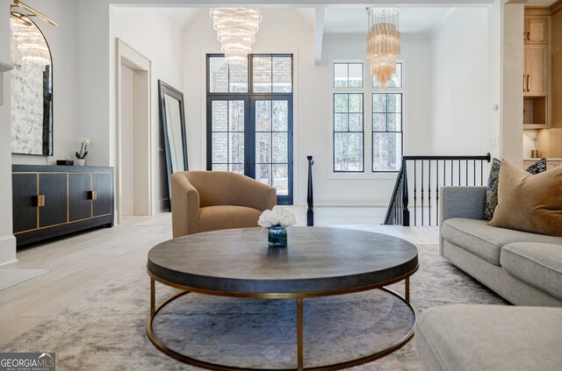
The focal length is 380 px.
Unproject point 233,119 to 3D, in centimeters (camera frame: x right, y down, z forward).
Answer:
(-103, -142, 821)

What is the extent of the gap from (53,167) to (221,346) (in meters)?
3.28

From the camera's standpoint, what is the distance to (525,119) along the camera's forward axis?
5715mm

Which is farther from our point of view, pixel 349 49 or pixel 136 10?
pixel 349 49

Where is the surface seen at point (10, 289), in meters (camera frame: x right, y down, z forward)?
(-1.69, 0.65, 2.38)

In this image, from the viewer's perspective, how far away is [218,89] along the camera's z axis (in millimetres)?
8203

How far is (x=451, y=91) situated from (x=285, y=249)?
6.39 meters

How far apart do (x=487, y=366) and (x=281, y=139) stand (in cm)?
764

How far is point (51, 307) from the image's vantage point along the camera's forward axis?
6.75 feet

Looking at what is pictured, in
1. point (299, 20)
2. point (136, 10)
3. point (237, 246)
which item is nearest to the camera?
point (237, 246)

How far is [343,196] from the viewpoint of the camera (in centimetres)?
827

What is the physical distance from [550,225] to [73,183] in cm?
437

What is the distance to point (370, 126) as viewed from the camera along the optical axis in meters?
8.25

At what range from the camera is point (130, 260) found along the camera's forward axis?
3.14 metres

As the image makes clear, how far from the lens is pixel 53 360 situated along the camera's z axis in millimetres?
1438

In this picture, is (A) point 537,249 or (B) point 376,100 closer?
(A) point 537,249

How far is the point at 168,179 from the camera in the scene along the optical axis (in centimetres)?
704

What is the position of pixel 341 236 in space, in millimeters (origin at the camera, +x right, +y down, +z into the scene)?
(337, 285, 2133)

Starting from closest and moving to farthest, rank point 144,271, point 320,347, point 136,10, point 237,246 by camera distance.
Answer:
point 320,347
point 237,246
point 144,271
point 136,10

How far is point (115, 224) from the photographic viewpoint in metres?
5.25

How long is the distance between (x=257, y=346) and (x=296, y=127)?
6.79 meters

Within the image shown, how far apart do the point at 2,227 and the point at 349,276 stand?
3006 mm
